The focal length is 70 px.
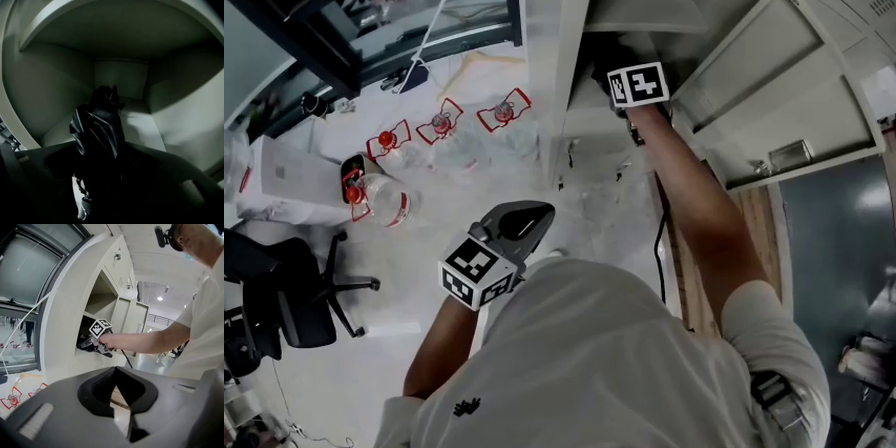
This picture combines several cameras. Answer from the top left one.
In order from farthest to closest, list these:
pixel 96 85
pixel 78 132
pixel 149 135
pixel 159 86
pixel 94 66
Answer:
pixel 96 85 > pixel 94 66 > pixel 159 86 > pixel 149 135 > pixel 78 132

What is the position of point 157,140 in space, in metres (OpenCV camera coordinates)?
(0.121, 0.074, 0.155)

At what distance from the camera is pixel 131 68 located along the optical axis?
298mm

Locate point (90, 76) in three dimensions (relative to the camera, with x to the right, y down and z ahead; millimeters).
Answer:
(-96, -167, 269)

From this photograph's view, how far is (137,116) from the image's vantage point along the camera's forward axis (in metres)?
0.23

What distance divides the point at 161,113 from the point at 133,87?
222 millimetres

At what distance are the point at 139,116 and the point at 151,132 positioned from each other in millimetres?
76

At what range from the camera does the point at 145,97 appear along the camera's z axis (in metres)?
0.32

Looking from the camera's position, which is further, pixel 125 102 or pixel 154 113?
pixel 125 102

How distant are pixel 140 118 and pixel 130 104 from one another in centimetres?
9.7

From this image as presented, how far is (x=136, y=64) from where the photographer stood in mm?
285

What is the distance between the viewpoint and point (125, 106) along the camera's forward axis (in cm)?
29.2

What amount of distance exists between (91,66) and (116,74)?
0.14 metres

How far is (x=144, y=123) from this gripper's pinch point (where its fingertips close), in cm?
16.8

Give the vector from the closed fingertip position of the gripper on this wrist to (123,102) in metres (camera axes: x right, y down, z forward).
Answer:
(0.079, -0.098, 0.218)

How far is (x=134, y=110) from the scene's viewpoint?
0.27 metres

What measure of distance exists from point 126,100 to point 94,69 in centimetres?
23.3

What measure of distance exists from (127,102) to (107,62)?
9.12 inches

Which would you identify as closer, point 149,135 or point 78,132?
point 78,132

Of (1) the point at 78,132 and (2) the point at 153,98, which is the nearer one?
(1) the point at 78,132

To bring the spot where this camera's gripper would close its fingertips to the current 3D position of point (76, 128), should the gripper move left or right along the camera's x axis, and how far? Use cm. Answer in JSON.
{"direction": "left", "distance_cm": 2.4}

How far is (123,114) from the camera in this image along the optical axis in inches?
9.36

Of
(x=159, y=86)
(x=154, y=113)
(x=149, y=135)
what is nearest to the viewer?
(x=149, y=135)

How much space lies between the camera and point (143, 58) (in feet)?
0.74

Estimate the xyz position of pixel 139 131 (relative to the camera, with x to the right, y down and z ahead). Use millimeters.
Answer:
(77, 53, 179)

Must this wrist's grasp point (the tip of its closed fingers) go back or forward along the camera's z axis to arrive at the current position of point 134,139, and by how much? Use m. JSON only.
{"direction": "forward", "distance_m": 0.050}

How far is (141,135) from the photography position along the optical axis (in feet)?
0.55
